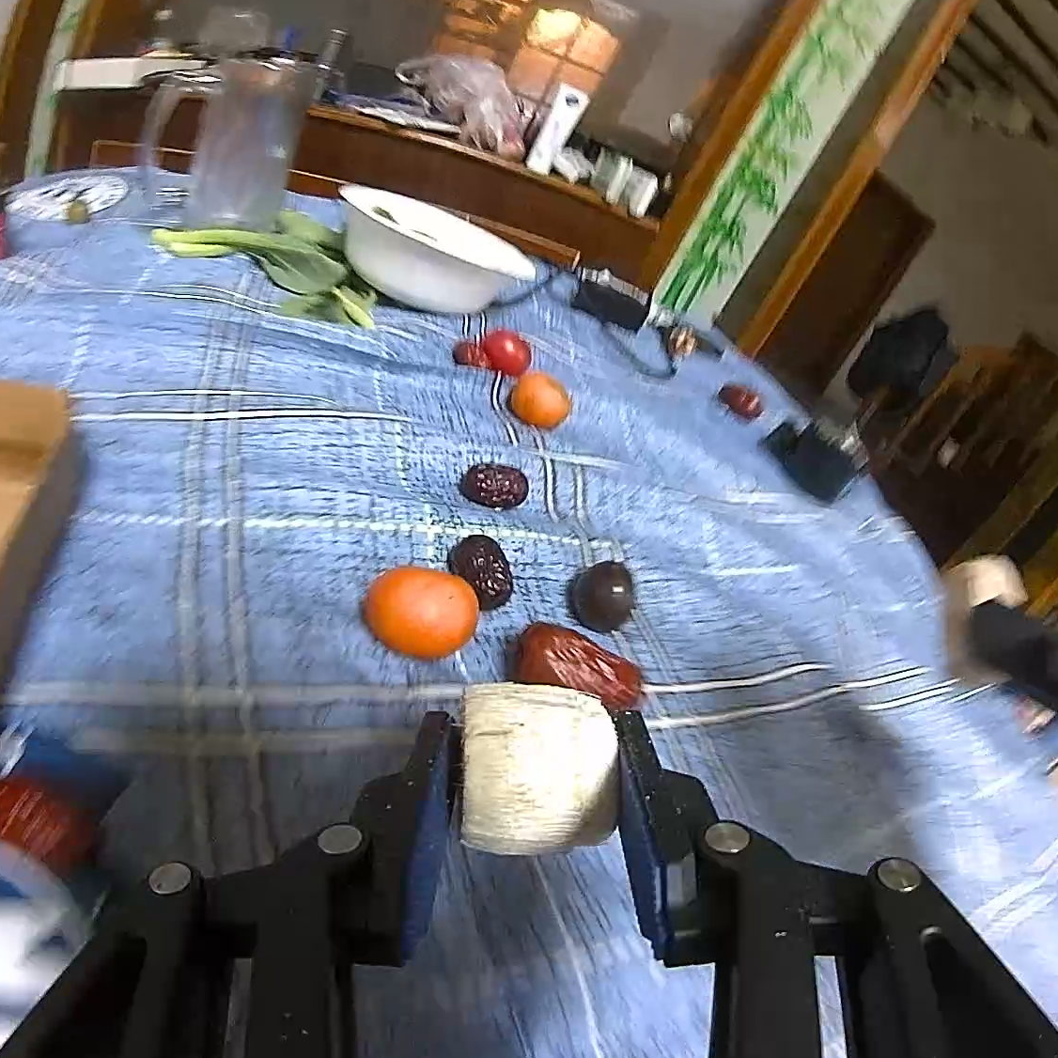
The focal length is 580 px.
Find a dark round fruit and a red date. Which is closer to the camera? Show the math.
Dark round fruit: at (601, 596), depth: about 21.3 cm
Red date: at (573, 662), depth: about 17.3 cm
Depths: 17.3 < 21.3
Closer to the camera: red date
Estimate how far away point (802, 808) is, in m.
0.197
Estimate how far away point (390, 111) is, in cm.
70.2
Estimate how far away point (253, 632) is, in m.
0.155
